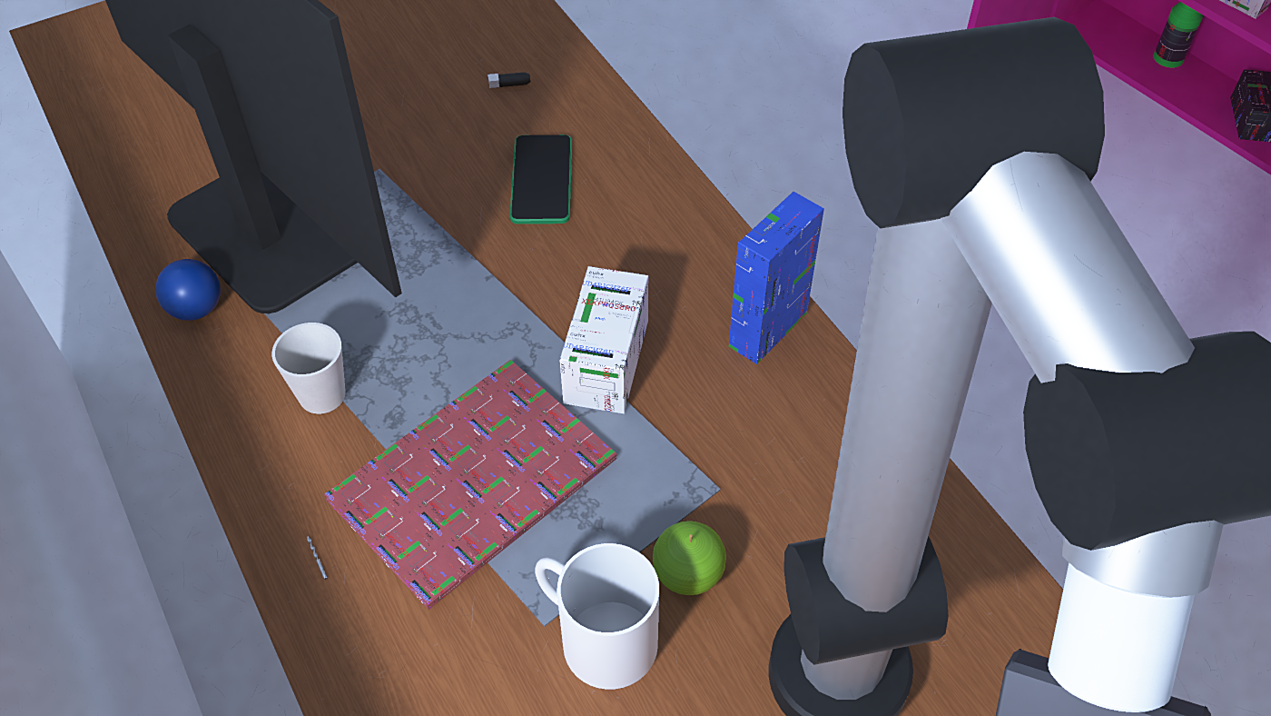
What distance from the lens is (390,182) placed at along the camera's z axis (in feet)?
4.974

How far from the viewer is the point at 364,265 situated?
1.272 m

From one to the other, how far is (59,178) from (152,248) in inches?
46.59

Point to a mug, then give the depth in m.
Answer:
[605, 605], 1.176 m

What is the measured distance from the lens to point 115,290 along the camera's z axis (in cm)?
229.4

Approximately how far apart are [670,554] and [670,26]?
72.23 inches

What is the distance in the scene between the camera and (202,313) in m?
1.364

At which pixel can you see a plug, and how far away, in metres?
(508, 79), 1.612 metres

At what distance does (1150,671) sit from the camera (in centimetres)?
64.0

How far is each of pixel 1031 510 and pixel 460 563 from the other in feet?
3.743

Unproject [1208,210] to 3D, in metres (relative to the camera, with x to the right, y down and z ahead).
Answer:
(1.093, -0.281, 2.408)

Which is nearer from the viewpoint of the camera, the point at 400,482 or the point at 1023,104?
the point at 1023,104

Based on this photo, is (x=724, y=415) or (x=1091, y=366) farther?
(x=724, y=415)

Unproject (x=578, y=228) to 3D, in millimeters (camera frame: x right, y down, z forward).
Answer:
(-66, -151, 1473)

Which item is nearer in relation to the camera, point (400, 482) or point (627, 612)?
point (627, 612)

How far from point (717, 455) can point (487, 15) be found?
764 mm

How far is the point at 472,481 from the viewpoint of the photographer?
1.248 meters

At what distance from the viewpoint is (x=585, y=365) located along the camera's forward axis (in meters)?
1.256

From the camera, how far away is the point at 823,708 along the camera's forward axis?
1083 mm
